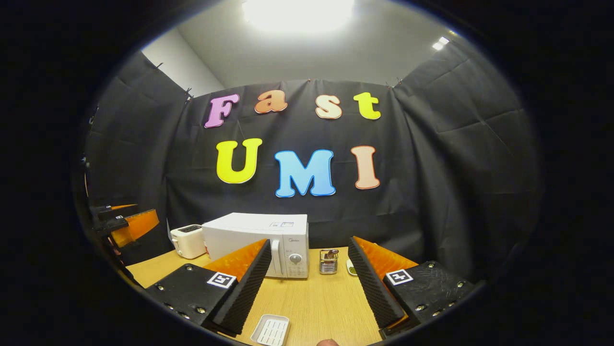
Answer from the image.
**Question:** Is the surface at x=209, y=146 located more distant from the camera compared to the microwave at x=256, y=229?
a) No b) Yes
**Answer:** b

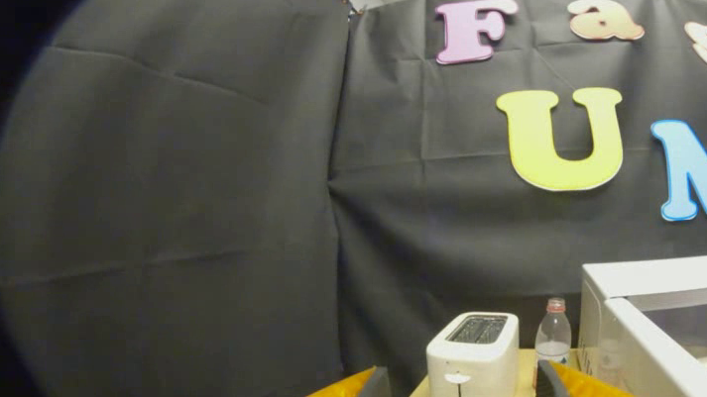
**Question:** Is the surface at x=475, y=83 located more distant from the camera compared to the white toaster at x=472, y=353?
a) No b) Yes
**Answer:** b

